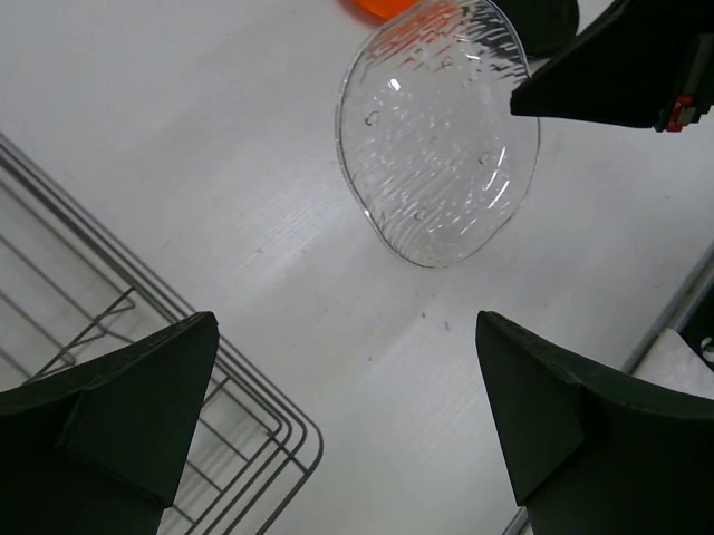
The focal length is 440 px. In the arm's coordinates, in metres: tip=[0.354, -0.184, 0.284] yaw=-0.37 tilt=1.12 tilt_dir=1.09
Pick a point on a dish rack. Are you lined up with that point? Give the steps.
Dish rack: pixel (80, 298)
Where the gripper would land if lowered straight down: (293, 352)
Error right in the image ≈ -0.180 m
Error up in the image ≈ 0.044 m
Image right, in the arm's axes = (cos(yaw), sin(yaw)) = (cos(-0.37), sin(-0.37)) = (0.932, -0.362)
Image up, in the arm's axes = (-sin(yaw), cos(yaw)) = (0.362, 0.932)
Move = error right × image right + error up × image up = -0.180 × (0.932, -0.362) + 0.044 × (0.362, 0.932) = (-0.152, 0.106) m
Goal = tip + move = (0.354, -0.184) + (-0.152, 0.106) = (0.202, -0.078) m
Distance to move = √((-0.152)² + 0.106²) = 0.185 m
Lined up (within 0.02 m)? 0.185 ≥ 0.02, so no
